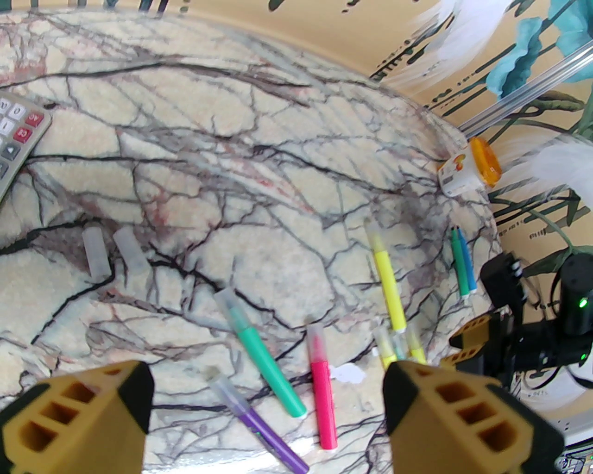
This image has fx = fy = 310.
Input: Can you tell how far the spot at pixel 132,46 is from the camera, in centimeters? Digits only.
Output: 27.4
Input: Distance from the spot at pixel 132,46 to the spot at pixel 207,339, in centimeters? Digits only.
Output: 31.2
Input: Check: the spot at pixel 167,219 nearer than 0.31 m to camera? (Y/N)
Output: Y
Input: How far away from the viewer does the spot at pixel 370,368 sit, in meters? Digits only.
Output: 0.289
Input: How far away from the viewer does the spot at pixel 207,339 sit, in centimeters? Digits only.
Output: 22.4
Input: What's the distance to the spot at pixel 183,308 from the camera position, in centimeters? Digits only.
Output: 22.3
